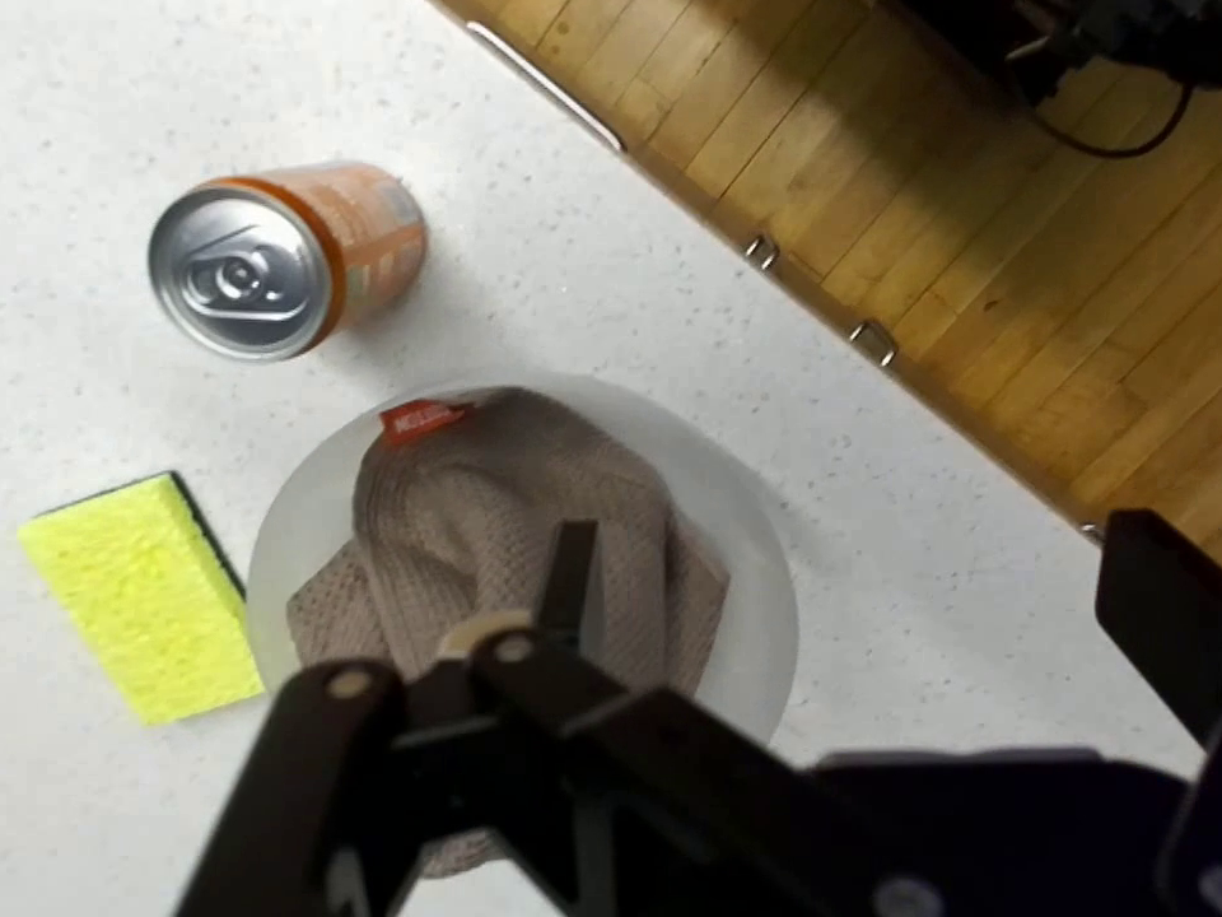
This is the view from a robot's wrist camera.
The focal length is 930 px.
> If the yellow sponge were pushed sideways toward the image's nearest edge, would it go right or left?
left
> If the camera pans left, does the yellow sponge leave the frame later or earlier than whatever is at the centre right now?
later
